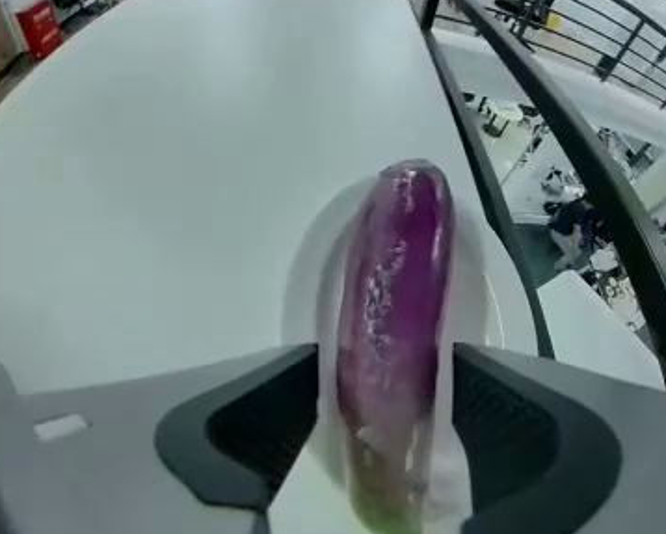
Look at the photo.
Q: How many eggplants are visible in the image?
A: There is one eggplant in the image.
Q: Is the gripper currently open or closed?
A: The gripper is open.
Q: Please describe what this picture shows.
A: The picture shows a glossy purple object resembling an eggplant on a white plate, between the dark-tipped jaws of a gripper, on a white table beside a black railing that overlooks a lower floor.
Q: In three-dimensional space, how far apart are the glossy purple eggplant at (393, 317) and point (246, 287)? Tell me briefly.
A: 91 millimetres or so.
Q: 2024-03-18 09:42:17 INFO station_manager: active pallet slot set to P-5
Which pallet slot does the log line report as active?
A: Pallet slot P-5.
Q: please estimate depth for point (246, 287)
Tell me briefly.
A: Point (246, 287) sits about 159 millimetres away.
